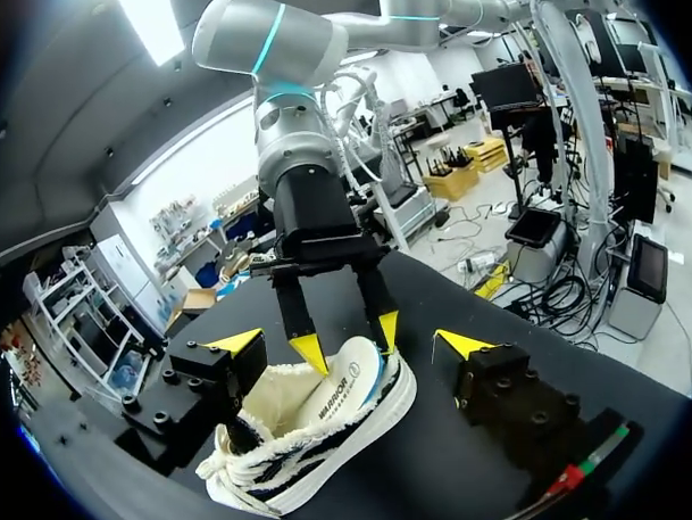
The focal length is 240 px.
0.3 m: is the spot at column 384, row 307 farther than that from the camera?
Options: No | Yes
Answer:
No
How far does the insole at column 343, row 389 lie from the point of view of this shot? No need to be exact.
Answer:
0.2 m
In the actual world, the spot at column 384, row 307 is how far from the spot at column 211, row 273?
Options: 19.4 m | 1.9 m | 9.0 m | 4.1 m
Answer:
4.1 m
Estimate the camera's range to the spot at column 269, row 239.
Options: 2.3 m | 1.5 m
Answer:
1.5 m
